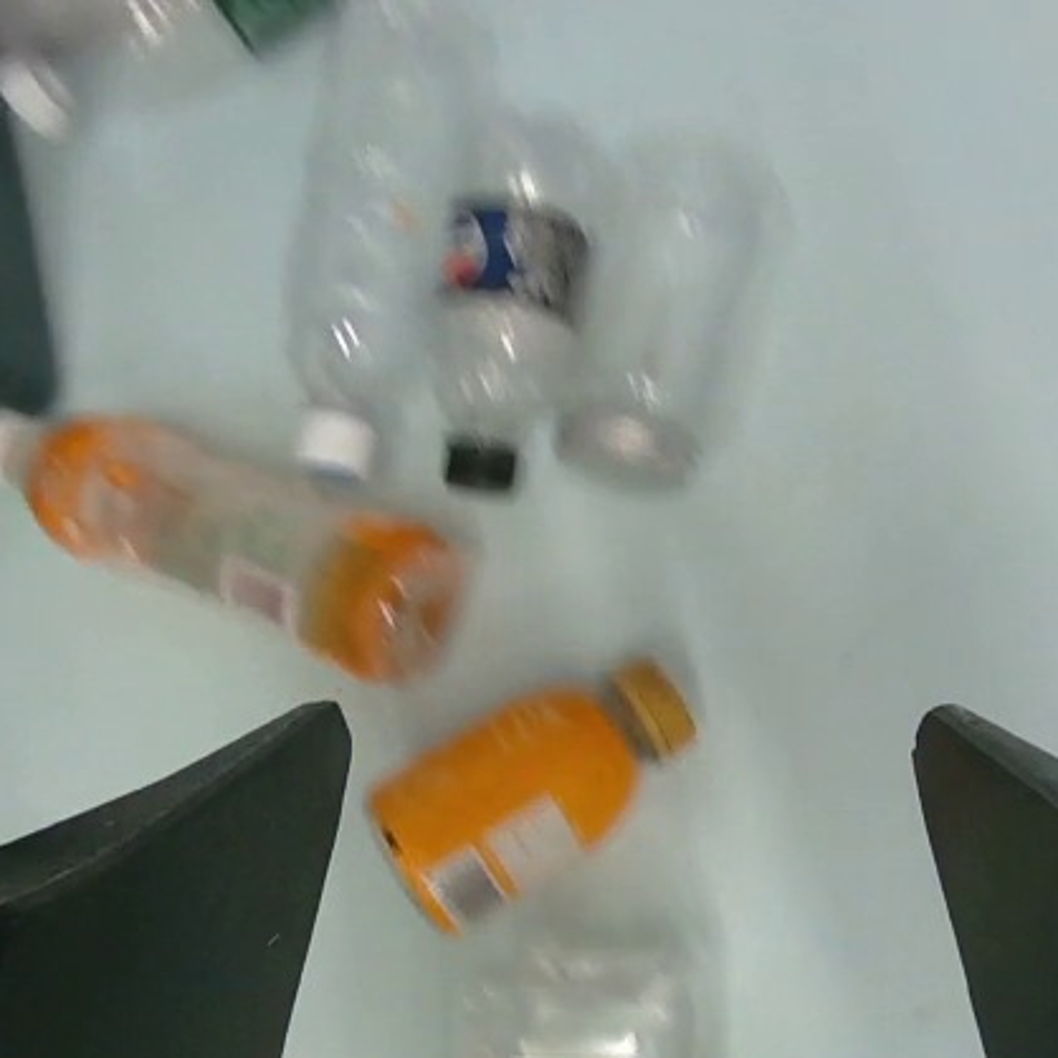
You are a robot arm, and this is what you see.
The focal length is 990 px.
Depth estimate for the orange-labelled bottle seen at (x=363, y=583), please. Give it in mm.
I'd say 358 millimetres.
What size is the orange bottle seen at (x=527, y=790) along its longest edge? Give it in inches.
It's 4.5 inches long.
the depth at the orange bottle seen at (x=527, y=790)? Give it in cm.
The depth is 33.7 centimetres.
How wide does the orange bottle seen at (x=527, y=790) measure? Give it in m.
It measures about 0.057 metres.
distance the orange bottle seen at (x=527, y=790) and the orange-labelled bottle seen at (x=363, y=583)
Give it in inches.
I'd say 3.8 inches.
